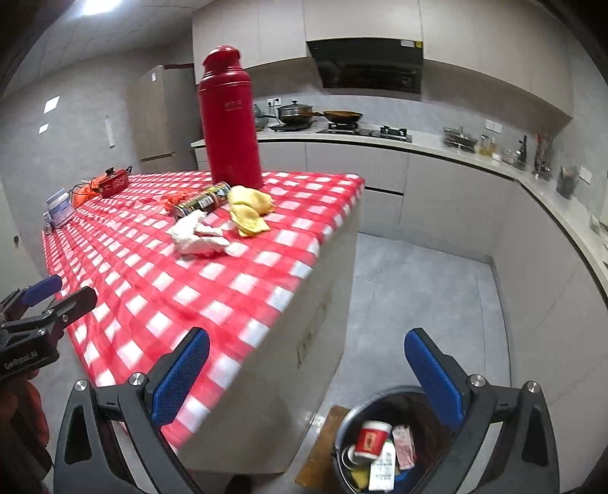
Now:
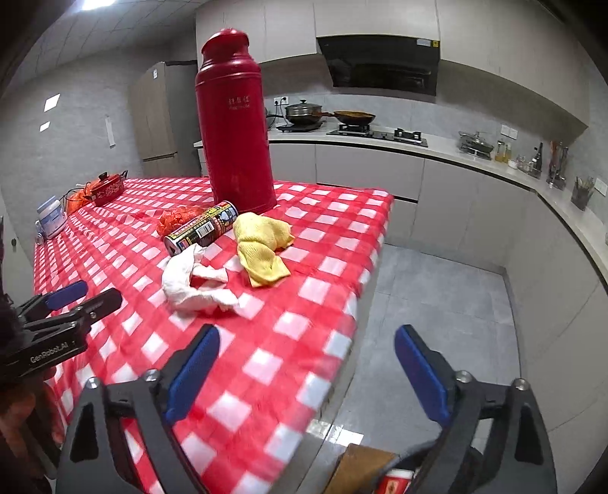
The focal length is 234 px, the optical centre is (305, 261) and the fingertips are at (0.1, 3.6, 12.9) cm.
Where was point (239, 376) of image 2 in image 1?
[226, 290]
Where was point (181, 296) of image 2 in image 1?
[187, 241]
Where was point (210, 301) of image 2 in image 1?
[209, 244]
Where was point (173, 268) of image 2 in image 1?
[180, 225]
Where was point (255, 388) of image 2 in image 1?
[236, 297]
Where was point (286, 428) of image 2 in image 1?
[256, 322]
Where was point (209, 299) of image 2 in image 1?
[208, 242]
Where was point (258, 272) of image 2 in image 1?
[245, 226]
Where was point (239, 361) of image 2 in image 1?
[227, 282]
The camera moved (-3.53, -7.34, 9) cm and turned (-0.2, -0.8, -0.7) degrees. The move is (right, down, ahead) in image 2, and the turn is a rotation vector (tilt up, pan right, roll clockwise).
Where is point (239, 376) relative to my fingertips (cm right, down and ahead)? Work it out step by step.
In image 1: (226, 290)
Lens distortion: too large to triangulate
Depth by eye: about 19.5 cm
Right of the camera: about -6.2 cm
Down from the camera: about 10.8 cm
Offset = (right, down, depth) - fingertips = (-6.2, 10.8, 19.5) - (0.1, 3.6, 12.9) = (-6.3, 7.2, 6.6) cm
Between the fingers? no
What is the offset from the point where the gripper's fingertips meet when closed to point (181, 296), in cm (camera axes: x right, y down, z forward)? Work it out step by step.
In image 1: (187, 241)
Lens distortion: too large to triangulate
Depth by eye: about 23.9 cm
Right of the camera: about -14.3 cm
Down from the camera: about 4.0 cm
Offset = (right, down, depth) - fingertips = (-14.3, 4.0, 23.9) - (0.1, 3.6, 12.9) = (-14.4, 0.4, 11.0) cm
Between the fingers? no
